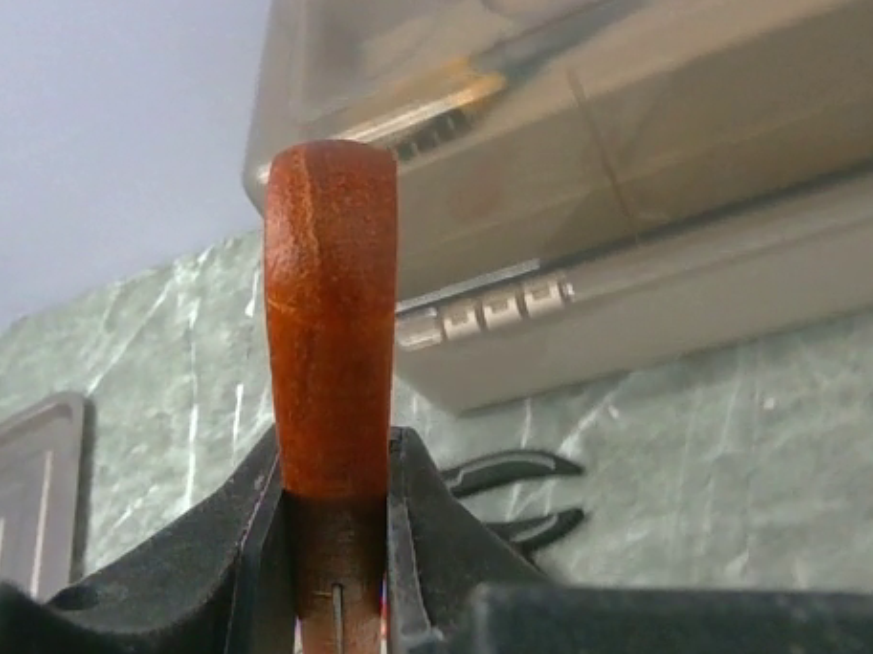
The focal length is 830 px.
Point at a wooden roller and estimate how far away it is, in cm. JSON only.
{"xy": [332, 176], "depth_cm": 8.4}
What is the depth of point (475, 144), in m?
0.328
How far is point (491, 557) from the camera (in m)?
0.086
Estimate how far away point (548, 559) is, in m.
0.421
